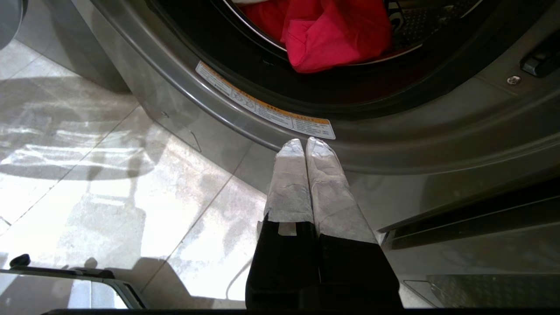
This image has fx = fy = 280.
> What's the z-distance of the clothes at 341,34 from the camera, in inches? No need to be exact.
14 in
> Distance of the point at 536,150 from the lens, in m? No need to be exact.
0.22 m
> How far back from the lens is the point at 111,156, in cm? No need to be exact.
73 cm
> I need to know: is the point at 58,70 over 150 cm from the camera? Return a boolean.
False
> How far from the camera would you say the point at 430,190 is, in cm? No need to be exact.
34 cm
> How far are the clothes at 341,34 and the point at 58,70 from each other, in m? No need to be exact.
0.86 m
